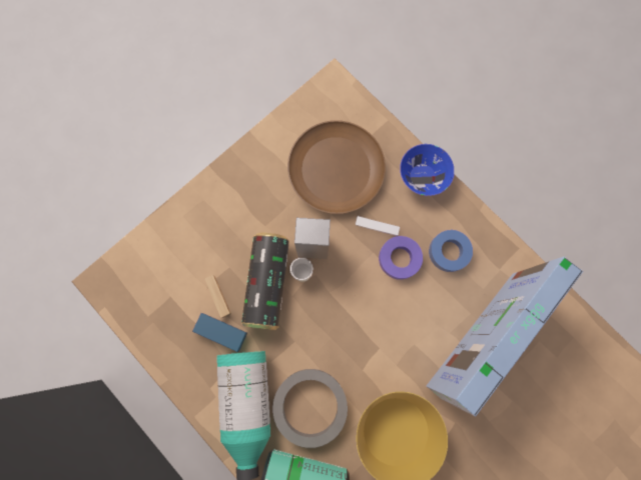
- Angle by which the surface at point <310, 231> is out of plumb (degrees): 90
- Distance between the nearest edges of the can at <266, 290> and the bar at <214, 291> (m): 0.023
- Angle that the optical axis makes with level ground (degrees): 79
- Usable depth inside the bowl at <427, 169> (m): 0.032
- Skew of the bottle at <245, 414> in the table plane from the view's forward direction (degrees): 5
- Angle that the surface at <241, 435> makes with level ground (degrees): 1
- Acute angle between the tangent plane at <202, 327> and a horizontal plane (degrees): 0
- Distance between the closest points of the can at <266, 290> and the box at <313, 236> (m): 0.013
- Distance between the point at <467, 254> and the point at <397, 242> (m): 0.104
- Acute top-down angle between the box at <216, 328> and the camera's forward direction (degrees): 67
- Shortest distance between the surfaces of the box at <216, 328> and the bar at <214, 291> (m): 0.005
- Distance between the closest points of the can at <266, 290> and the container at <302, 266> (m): 0.008
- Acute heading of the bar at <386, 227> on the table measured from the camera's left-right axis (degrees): 15
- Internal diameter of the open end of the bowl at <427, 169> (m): 0.079
